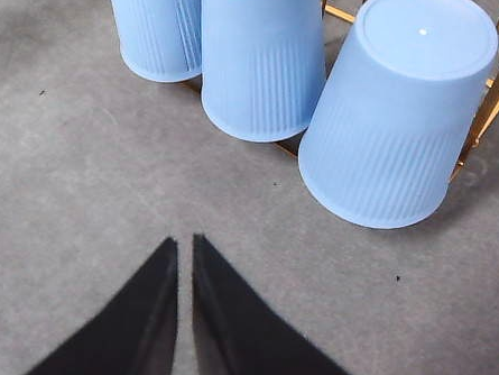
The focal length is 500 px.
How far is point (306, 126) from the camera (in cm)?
29.2
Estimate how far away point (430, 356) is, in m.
0.275
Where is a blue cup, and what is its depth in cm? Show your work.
Position in the image: (381, 144)
Opposite edges: (329, 80), (467, 130)
Size in the image = sqrt((467 - 329)^2 + (130 - 80)^2) = 147 px
True size ≈ 5.8 cm
Distance = focal length * true size / size in the image = 500 * 5.8 / 147 = 19.7 cm
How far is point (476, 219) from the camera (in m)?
0.308
